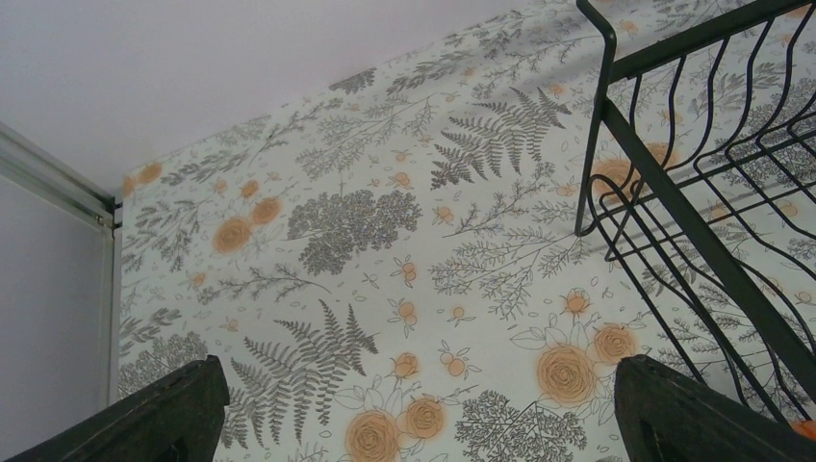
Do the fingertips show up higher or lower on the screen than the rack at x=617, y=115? In the frame, the fingertips appear lower than the rack at x=617, y=115.
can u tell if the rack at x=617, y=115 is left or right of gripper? Confirmed: right.
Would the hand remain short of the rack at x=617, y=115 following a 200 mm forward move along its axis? No
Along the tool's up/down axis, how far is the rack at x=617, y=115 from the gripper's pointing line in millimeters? Looks like 36 mm up.
